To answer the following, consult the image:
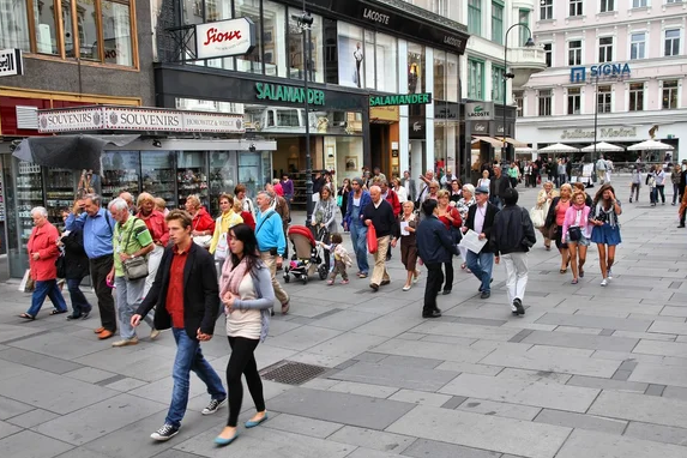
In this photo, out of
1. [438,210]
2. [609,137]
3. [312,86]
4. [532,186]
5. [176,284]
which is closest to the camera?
[176,284]

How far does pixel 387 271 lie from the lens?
12.9 m

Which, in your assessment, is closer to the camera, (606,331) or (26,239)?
(606,331)

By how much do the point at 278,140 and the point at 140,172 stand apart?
43.9ft

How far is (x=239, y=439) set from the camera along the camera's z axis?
17.4ft

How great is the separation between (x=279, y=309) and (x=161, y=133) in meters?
5.15

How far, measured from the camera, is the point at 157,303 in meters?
5.51

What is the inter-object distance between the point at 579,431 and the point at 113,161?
10.3 m

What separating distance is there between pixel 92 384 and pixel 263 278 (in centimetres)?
270

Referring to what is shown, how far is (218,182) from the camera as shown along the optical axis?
49.9 feet

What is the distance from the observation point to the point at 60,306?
32.4ft

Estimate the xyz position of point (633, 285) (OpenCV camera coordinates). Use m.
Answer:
(4.81, 0.94, 10.77)

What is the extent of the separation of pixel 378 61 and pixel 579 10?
1416 inches

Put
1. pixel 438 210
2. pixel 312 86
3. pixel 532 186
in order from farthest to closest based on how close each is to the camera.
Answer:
pixel 532 186 > pixel 312 86 > pixel 438 210

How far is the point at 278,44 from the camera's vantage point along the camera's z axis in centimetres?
2319

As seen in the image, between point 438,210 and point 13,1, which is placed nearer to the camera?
point 438,210

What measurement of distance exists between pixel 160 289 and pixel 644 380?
15.1 ft

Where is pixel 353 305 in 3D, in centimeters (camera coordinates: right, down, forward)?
(15, 119, 1012)

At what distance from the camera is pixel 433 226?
9207mm

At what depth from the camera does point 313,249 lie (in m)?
11.9

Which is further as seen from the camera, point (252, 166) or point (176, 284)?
point (252, 166)

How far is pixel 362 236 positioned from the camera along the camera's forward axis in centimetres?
1209

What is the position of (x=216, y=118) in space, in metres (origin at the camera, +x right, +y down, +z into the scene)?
(-2.82, -2.46, 14.40)
